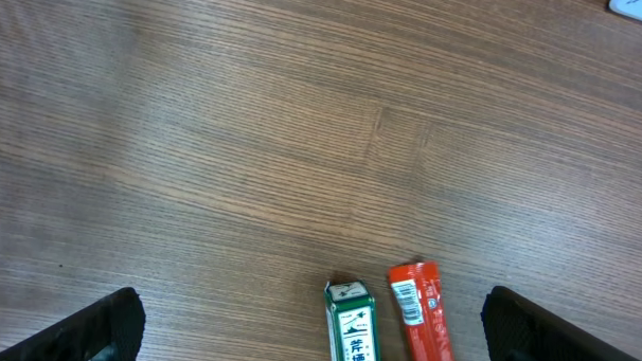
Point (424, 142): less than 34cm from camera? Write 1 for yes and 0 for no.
1
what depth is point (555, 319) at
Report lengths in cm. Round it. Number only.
7
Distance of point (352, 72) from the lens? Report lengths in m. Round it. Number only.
0.23
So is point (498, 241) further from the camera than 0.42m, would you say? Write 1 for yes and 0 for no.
0
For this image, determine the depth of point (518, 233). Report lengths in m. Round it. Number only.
0.26
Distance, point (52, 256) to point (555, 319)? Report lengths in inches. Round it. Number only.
11
